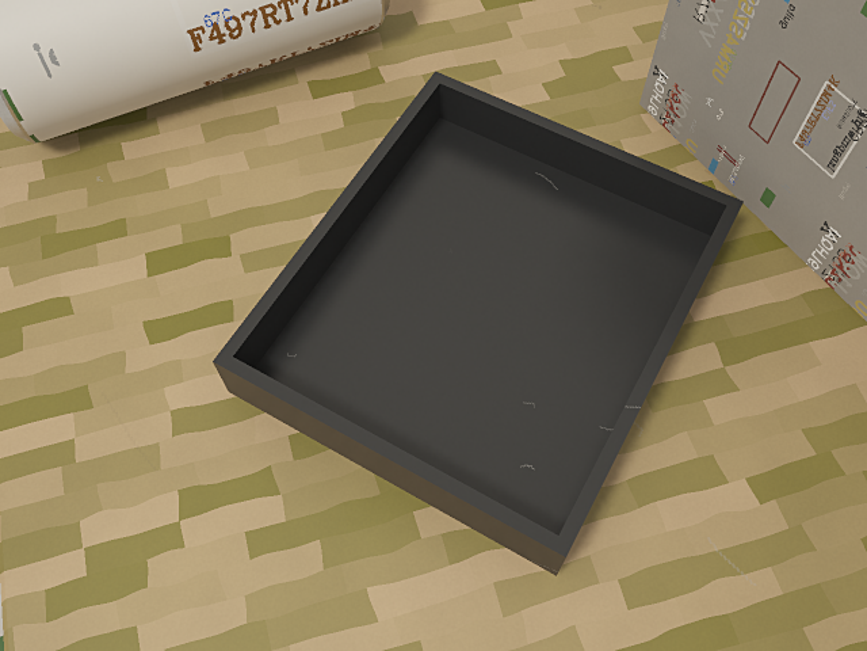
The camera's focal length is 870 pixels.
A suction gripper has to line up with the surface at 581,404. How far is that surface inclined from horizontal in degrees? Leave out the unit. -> 0
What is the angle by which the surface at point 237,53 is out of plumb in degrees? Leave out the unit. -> 5
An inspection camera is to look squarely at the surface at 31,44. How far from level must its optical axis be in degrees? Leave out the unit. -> 46
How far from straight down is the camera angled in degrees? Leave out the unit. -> 28
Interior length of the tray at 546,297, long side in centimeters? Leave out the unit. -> 12
